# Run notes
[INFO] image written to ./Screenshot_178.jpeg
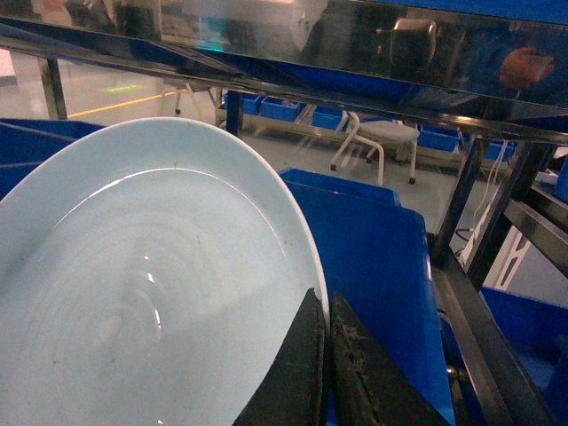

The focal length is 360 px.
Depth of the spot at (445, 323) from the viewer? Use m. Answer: 0.732 metres.
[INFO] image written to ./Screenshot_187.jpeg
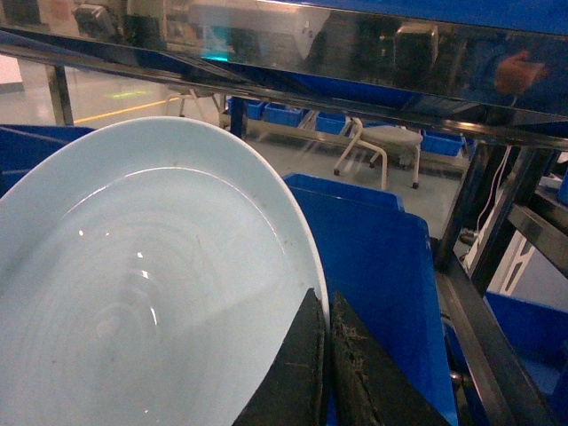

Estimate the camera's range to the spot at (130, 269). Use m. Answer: 0.144 metres.
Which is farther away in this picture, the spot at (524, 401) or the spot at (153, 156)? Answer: The spot at (524, 401).
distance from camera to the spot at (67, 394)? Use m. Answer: 0.130 metres.
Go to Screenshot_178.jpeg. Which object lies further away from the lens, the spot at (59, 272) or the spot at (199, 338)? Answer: The spot at (59, 272).
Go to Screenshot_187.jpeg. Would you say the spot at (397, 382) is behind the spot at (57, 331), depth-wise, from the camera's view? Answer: No.
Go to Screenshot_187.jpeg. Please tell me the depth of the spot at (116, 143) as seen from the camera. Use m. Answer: 0.149 metres.
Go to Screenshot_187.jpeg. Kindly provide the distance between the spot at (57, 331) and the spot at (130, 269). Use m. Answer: 0.038 metres.
